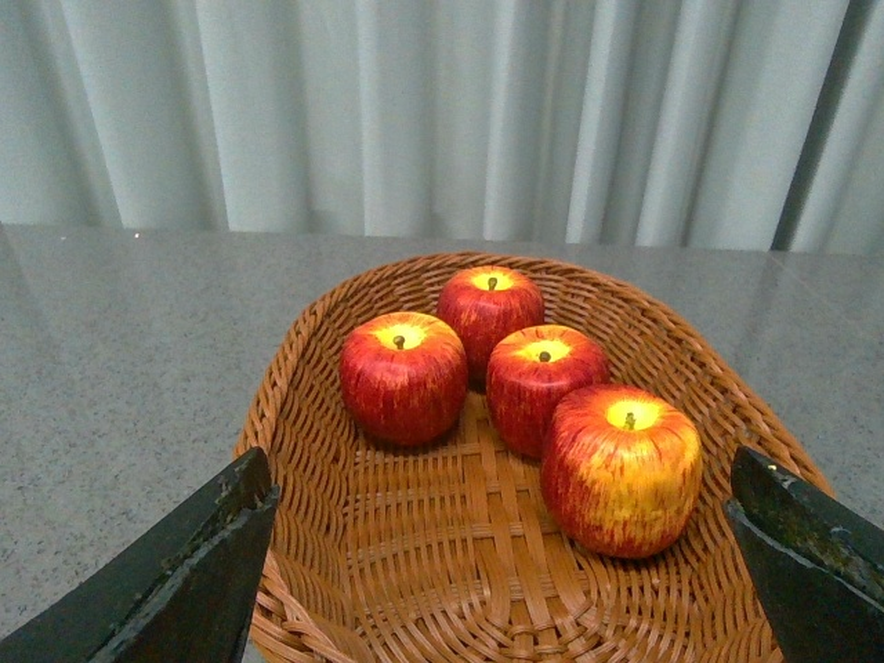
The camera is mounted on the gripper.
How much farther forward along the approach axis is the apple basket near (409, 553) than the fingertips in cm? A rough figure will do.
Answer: That'd be 9 cm.
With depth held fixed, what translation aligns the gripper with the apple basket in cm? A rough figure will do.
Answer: About 2 cm left and 14 cm down.
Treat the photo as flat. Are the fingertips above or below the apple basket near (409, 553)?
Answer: The fingertips appear above the apple basket near (409, 553) in the photo.
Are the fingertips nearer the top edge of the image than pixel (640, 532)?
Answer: Yes.
